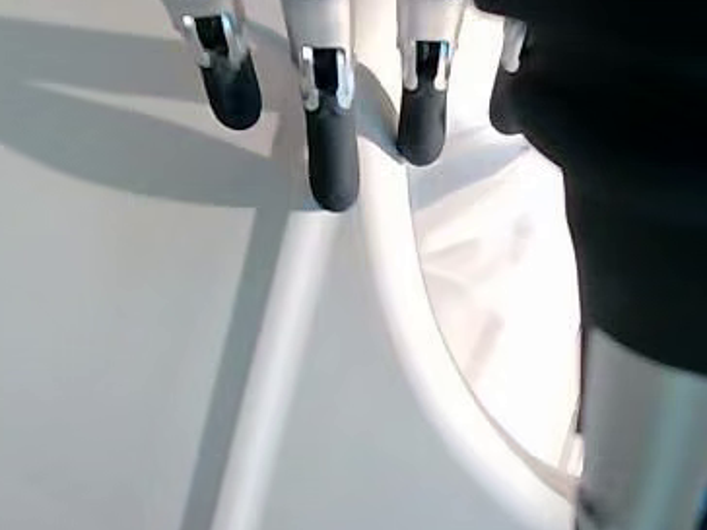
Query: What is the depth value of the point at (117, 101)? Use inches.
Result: 8.8 inches
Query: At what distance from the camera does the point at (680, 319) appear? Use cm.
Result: 5.9 centimetres
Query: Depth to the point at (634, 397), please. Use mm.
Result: 67 millimetres
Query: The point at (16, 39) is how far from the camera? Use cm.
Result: 23.3 centimetres
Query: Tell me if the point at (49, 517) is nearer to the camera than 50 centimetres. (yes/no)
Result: Yes
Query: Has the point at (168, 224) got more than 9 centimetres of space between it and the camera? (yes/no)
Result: Yes
